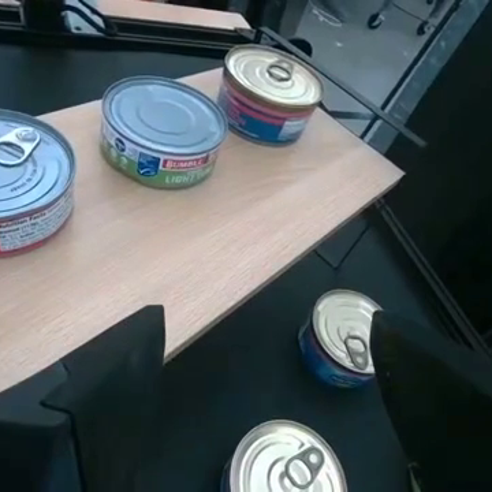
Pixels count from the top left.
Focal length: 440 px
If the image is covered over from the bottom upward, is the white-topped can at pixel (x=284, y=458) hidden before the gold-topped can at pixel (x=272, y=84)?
yes
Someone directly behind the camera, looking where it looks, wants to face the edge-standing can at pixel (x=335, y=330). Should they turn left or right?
right
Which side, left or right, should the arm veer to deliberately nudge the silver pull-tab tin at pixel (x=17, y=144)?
left
